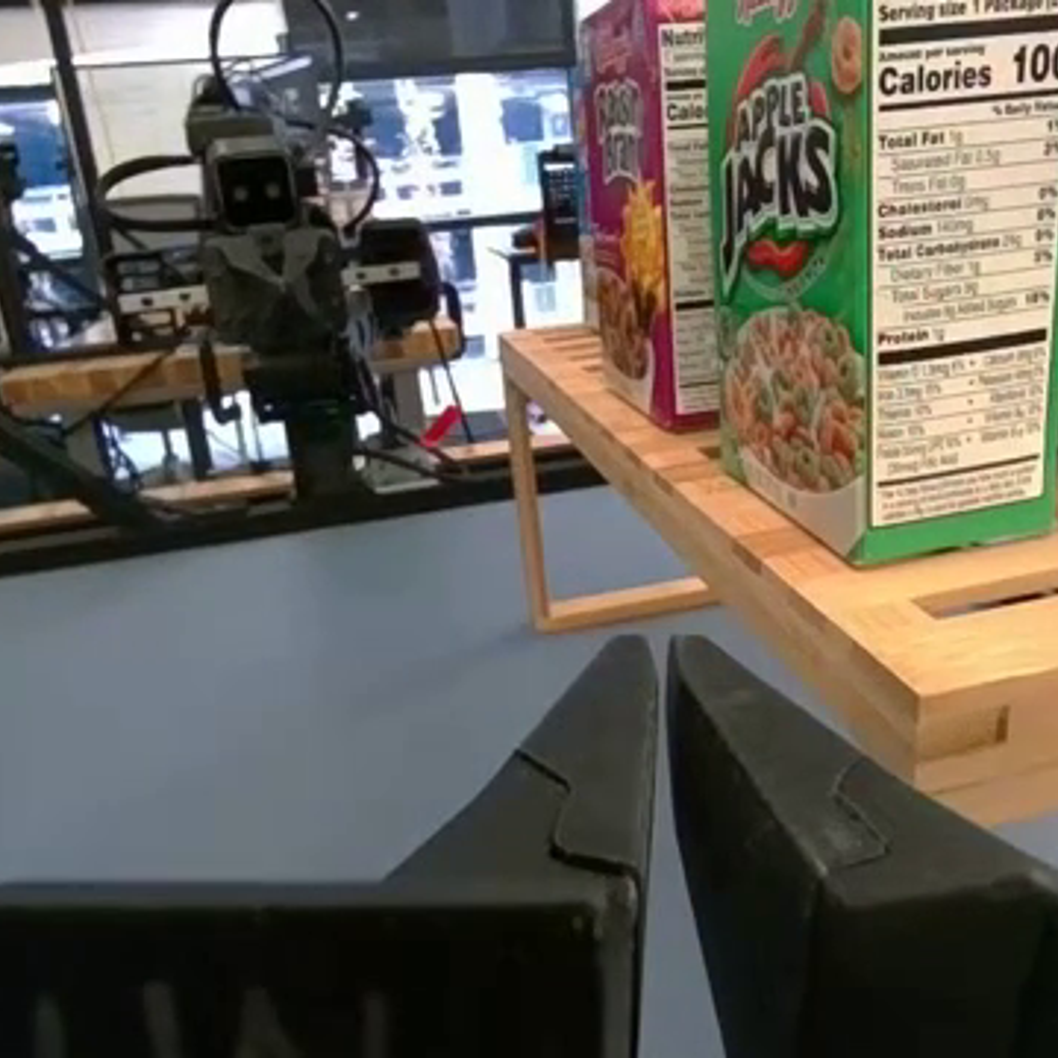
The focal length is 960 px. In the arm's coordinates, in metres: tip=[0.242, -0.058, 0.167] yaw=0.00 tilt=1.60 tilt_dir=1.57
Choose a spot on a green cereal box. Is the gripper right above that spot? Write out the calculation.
Green cereal box: at (889, 104)
Where the gripper would land: below the picture
Gap right in the picture: about 0.042 m
Gap up in the picture: about 0.067 m
Picture right, in the arm's axes = (cos(yaw), sin(yaw)) = (cos(0.00), sin(0.00)) = (1.000, 0.000)
Picture up, in the arm's axes = (-sin(yaw), cos(yaw)) = (0.000, 1.000)
Move = gap right * picture right + gap up * picture up = 0.042 * (1.000, 0.000) + 0.067 * (0.000, 1.000) = (0.042, 0.067) m
Target = tip + move = (0.242, -0.058) + (0.042, 0.067) = (0.284, 0.009) m
Distance to move = sqrt(0.042^2 + 0.067^2) = 0.079 m
Lined up (within 0.02 m)? 0.079 >= 0.02, so no
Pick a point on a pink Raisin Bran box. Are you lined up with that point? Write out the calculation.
Pink Raisin Bran box: at (659, 383)
Where the gripper would land: below the picture
Gap right in the picture: about 0.011 m
Gap up in the picture: about 0.173 m
Picture right, in the arm's axes = (cos(yaw), sin(yaw)) = (cos(0.00), sin(0.00)) = (1.000, 0.000)
Picture up, in the arm's axes = (-sin(yaw), cos(yaw)) = (0.000, 1.000)
Move = gap right * picture right + gap up * picture up = 0.011 * (1.000, 0.000) + 0.173 * (0.000, 1.000) = (0.011, 0.173) m
Target = tip + move = (0.242, -0.058) + (0.011, 0.173) = (0.253, 0.115) m
Distance to move = sqrt(0.011^2 + 0.173^2) = 0.173 m
Lined up (within 0.02 m)? 0.173 >= 0.02, so no
